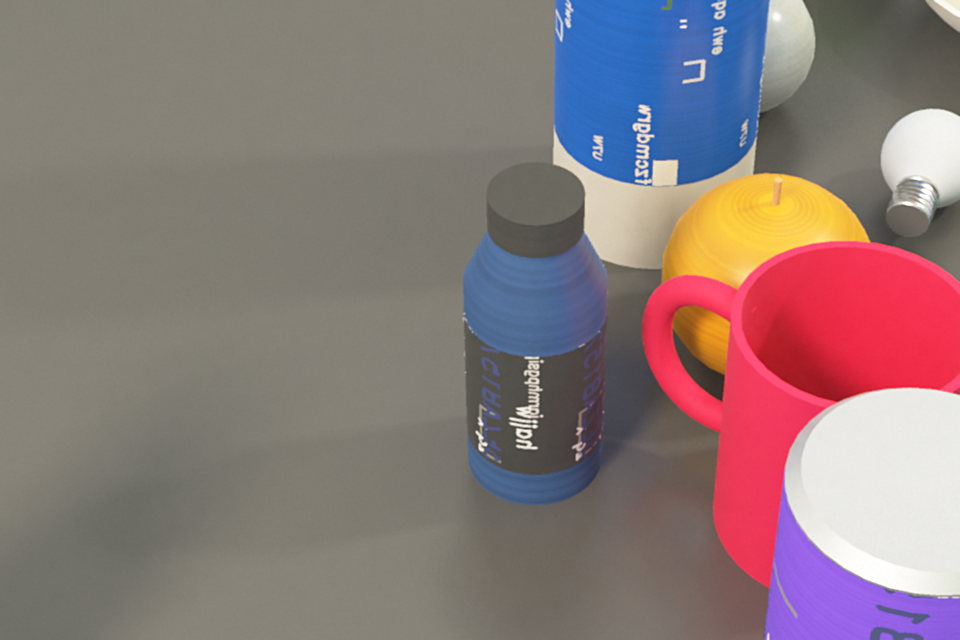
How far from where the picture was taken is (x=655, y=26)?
27.48 inches

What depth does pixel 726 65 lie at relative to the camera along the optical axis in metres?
0.716

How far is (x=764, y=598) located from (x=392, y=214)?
0.228m

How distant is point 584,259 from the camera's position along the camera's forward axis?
0.634 metres

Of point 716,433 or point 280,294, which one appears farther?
point 280,294

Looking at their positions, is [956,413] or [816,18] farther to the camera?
[816,18]

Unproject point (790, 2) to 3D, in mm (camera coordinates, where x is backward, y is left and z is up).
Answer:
(-809, -122, 125)

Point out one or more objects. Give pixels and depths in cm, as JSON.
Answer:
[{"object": "bulb", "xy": [921, 169], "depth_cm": 76.8}]

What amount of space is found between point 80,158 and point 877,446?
1.292ft

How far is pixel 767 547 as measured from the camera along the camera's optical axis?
64.9 cm

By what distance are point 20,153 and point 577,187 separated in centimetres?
29.7

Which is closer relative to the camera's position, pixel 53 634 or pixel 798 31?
pixel 53 634

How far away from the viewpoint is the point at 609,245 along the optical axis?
2.529 feet

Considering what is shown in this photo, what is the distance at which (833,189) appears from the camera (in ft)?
2.641

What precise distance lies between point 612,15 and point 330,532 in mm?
199

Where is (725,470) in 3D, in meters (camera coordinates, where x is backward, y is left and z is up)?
(-0.654, -0.078, -0.048)

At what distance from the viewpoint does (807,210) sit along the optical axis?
0.692 metres

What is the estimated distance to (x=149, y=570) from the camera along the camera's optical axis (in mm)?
670
